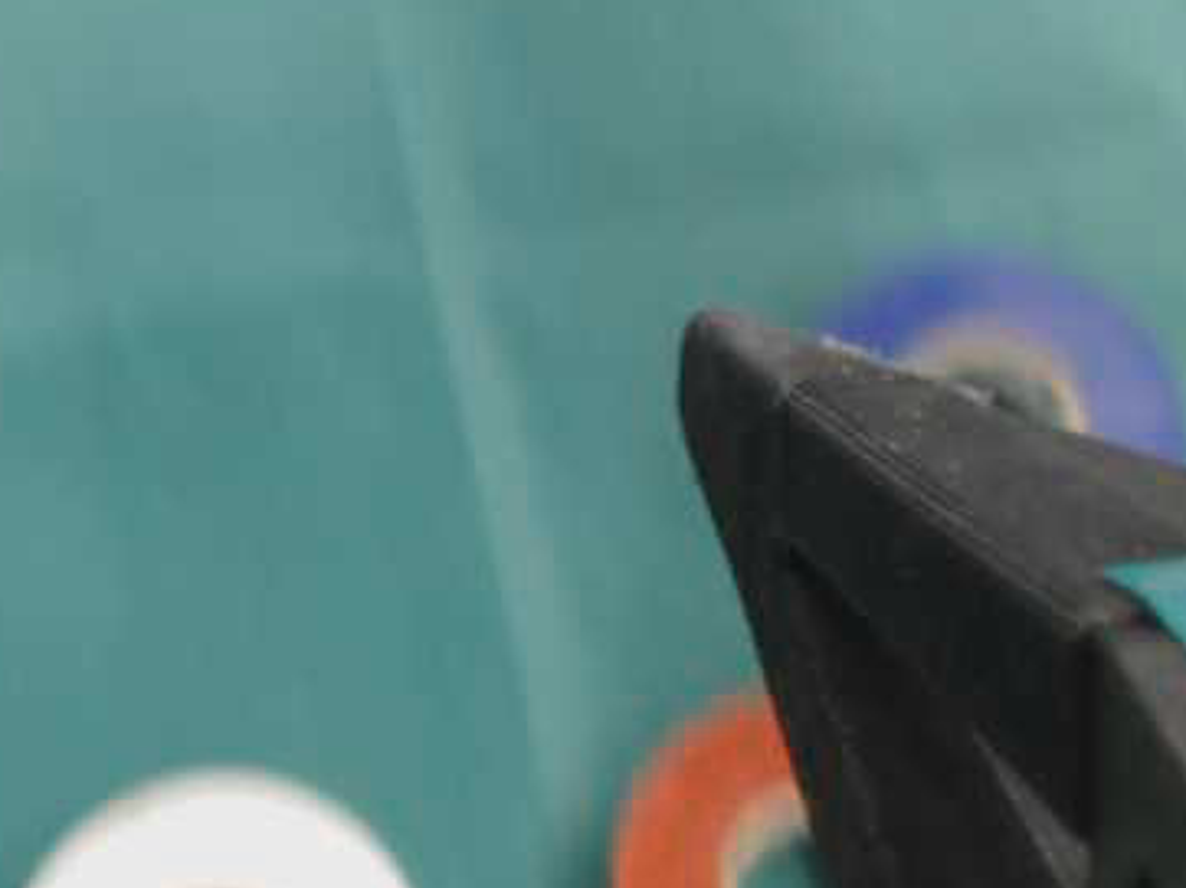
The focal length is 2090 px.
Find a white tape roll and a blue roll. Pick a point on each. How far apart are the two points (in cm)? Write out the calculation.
White tape roll: at (211, 850), depth ≈ 38.6 cm
Blue roll: at (961, 316), depth ≈ 42.3 cm
Offset across the image ≈ 18.0 cm
Depth offset = 42.3 − 38.6 = 3.7 cm
Total distance = √(offset across the image² + depth offset²) = √(18.0² + 3.7²) = 18.4 cm
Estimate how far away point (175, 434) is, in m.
0.444
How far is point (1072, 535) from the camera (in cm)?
10.7
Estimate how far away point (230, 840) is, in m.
0.387
